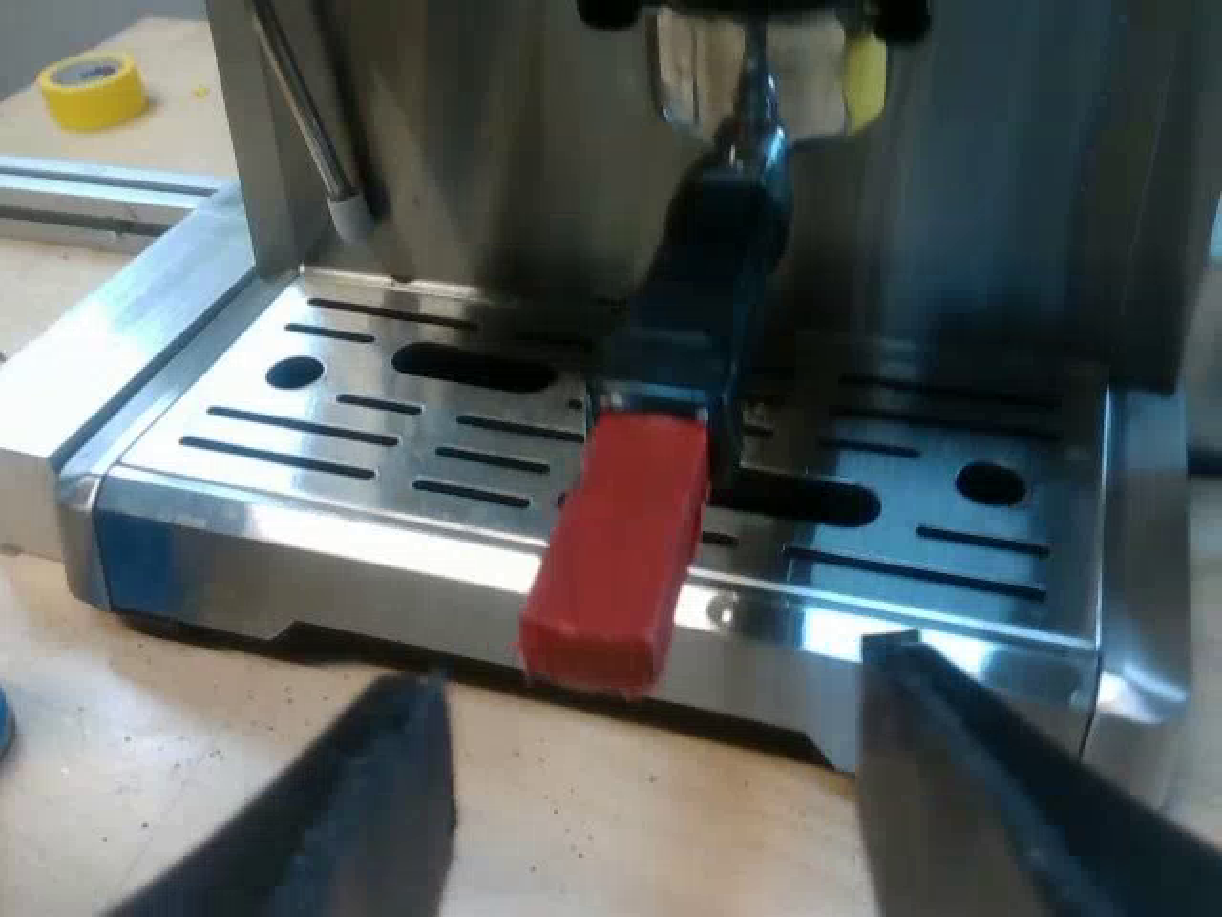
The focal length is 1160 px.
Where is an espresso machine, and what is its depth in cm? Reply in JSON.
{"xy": [881, 247], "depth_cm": 35.9}
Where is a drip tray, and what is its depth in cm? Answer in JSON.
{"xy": [363, 472], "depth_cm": 34.8}
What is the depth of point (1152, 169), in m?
0.323
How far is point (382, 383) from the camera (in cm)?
37.8
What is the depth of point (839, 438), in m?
0.346
